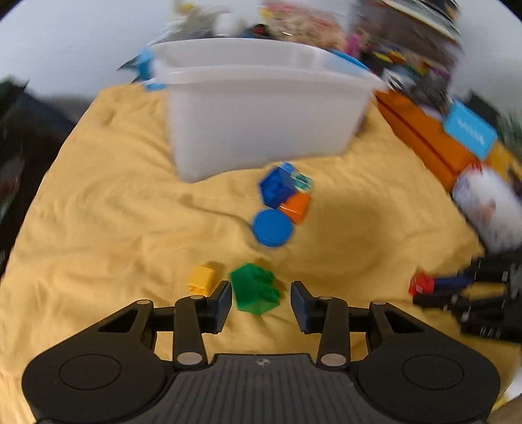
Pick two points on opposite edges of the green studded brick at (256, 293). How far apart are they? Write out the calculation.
Physical span ≈ 3.9 cm
Edges: (244, 264), (264, 312)
Span in pixels = √((264 − 244)² + (312 − 264)²) = 52 px
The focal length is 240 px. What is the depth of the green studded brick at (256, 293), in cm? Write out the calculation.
Distance from the camera = focal length × physical span ÷ span in pixels = 240 × 3.9 ÷ 52 = 18.0 cm
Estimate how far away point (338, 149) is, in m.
0.30
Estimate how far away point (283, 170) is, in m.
0.24
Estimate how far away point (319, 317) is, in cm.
9.7
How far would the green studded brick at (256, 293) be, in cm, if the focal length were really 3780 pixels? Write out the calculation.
Distance from the camera = focal length × physical span ÷ span in pixels = 3780 × 3.9 ÷ 52 = 283.5 cm
